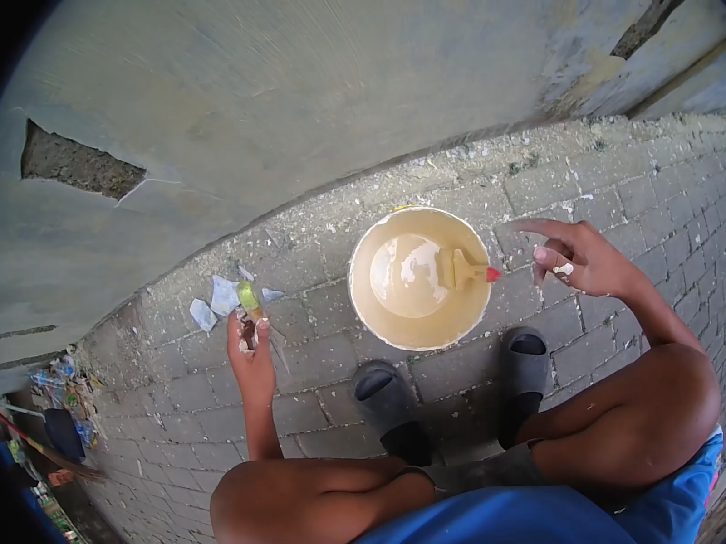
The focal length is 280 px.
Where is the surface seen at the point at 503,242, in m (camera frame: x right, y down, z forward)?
(0.290, -0.061, 0.525)

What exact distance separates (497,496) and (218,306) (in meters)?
0.63

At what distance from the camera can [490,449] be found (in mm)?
497

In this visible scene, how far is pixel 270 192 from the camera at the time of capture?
0.46 metres

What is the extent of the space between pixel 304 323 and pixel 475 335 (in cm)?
35.8

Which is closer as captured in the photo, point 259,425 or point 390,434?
point 259,425

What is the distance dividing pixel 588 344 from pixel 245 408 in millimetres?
704

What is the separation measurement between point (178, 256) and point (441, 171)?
0.60m

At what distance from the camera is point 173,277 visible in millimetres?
601

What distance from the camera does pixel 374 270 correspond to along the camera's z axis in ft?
1.79

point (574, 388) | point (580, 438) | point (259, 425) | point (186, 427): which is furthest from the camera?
point (186, 427)

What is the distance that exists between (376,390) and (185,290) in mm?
517

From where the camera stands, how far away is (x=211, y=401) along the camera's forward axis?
0.60m

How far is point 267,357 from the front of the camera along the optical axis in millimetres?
351

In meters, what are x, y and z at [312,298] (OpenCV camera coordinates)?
(-0.104, 0.056, 0.575)

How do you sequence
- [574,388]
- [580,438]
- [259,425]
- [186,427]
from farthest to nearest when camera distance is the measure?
[186,427]
[574,388]
[259,425]
[580,438]

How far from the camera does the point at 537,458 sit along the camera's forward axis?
247 millimetres

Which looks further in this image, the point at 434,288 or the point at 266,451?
the point at 434,288

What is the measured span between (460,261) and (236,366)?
361mm

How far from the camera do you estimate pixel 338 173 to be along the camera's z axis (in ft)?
1.62

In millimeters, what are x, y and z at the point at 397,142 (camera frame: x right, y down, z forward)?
(56, -223, 442)

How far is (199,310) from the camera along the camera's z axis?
0.58 meters

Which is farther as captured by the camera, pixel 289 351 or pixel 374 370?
pixel 289 351
